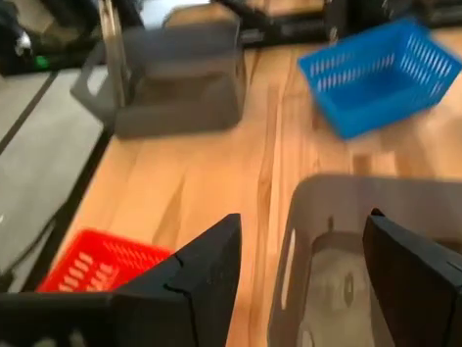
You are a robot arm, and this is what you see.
From where the camera sits, is the red basket at (105, 259) farther or closer than the grey basket at (185, 62)?
Answer: Closer.
Does the grey basket at (185, 62) appear to the left or to the right of the blue basket at (381, 76) in the frame?
Answer: Left.
Moving left or right — which one takes the gripper toward the red basket at (105, 259)?
Answer: Left.
Gripper should back off from the blue basket at (381, 76). Down or up in the image?
Answer: Down.
